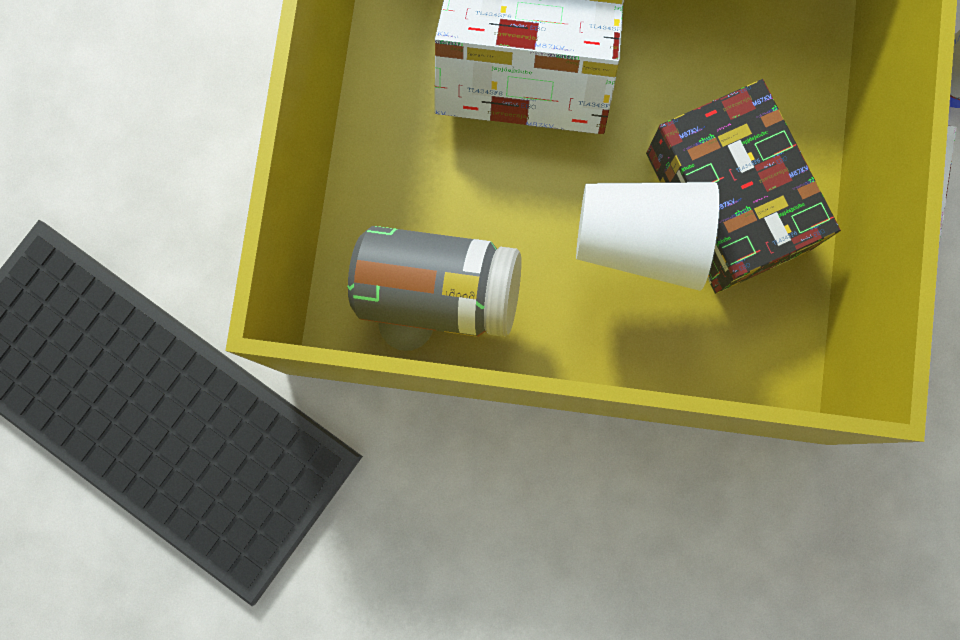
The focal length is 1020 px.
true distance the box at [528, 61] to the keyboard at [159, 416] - 36.3 cm
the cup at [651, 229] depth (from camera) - 63.9 cm
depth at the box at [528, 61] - 69.0 cm
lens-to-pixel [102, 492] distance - 73.5 cm
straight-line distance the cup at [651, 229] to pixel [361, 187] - 24.1 cm
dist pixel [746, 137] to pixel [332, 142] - 30.4 cm
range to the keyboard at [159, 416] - 73.7 cm
